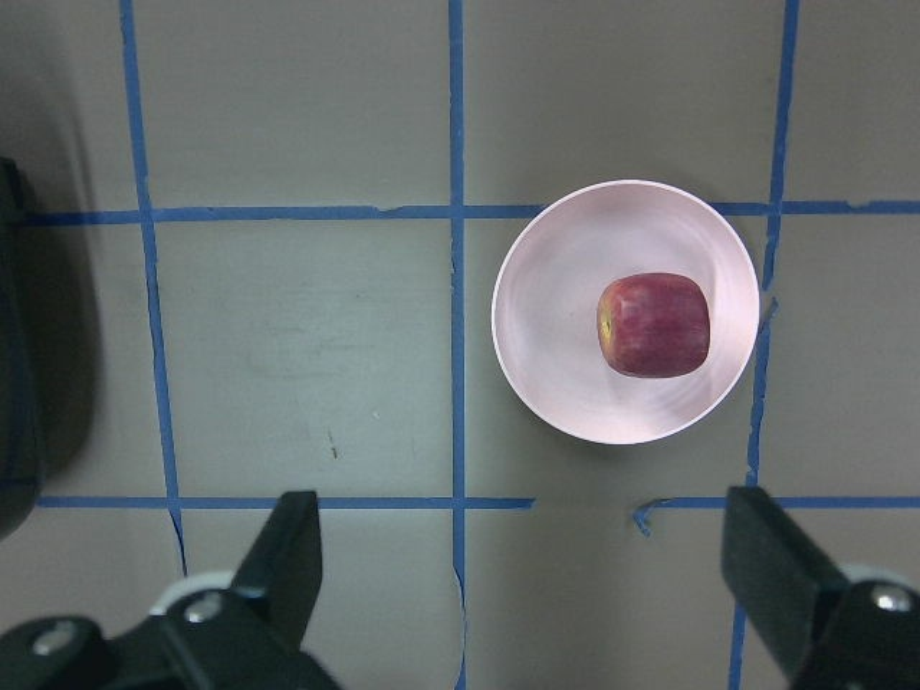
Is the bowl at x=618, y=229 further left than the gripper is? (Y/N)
N
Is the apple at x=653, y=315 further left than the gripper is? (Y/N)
N
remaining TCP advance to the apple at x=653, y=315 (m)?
Something like 0.294 m.
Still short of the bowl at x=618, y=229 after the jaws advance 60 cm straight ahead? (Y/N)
N
